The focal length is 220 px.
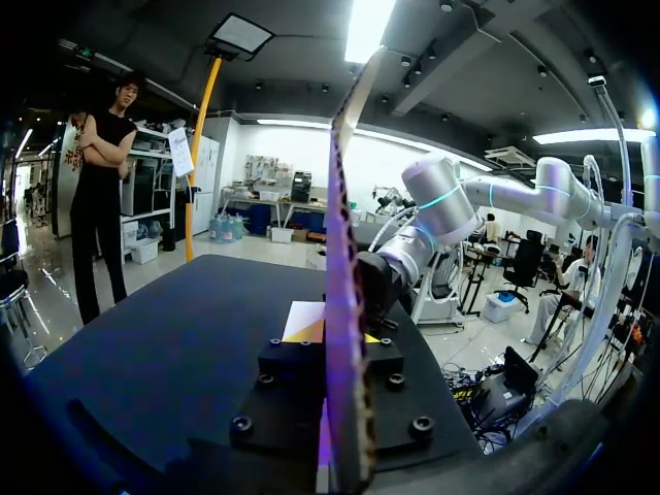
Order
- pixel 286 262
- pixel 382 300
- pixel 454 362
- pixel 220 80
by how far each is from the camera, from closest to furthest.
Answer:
1. pixel 382 300
2. pixel 454 362
3. pixel 286 262
4. pixel 220 80

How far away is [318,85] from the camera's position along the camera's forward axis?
3.667 m

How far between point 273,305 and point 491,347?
1.988 meters

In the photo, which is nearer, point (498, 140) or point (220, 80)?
point (220, 80)

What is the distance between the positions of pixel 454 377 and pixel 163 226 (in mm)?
3931

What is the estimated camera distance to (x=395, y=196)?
2154mm

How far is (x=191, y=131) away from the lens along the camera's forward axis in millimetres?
3136

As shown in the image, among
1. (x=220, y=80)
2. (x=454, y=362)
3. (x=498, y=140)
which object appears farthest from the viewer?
(x=498, y=140)

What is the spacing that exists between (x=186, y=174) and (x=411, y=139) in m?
4.848

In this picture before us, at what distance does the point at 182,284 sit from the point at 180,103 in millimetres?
4504

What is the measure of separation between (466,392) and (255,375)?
1246 mm

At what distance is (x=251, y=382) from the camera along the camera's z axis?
0.245m

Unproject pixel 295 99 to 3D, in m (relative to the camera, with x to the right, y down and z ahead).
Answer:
(-0.780, -3.066, 3.923)

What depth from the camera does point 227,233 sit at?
11.242 feet

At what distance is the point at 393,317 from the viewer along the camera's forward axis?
0.490 metres

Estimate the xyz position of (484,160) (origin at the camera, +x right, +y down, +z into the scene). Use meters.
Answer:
(3.837, -2.056, 4.221)

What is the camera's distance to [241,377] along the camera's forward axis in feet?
0.818

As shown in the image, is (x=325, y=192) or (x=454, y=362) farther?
(x=325, y=192)

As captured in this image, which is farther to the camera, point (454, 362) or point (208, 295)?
point (454, 362)

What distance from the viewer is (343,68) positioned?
2.914 m

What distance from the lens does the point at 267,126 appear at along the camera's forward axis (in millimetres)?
4435

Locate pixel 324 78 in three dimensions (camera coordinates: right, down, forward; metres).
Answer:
(-0.144, -3.169, 3.368)

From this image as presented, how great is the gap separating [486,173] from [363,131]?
3.675 meters
